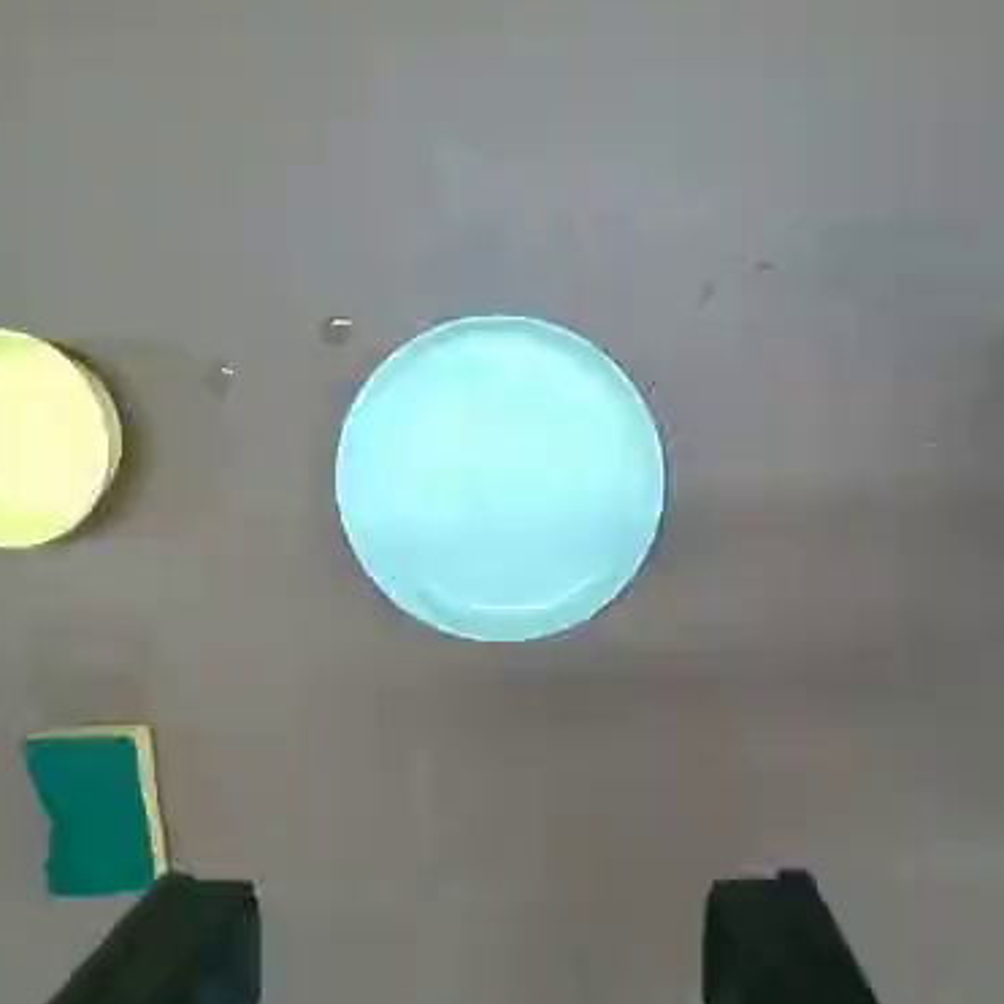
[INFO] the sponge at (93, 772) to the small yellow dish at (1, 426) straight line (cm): 21.7
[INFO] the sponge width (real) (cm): 7.1
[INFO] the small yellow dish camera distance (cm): 60.1
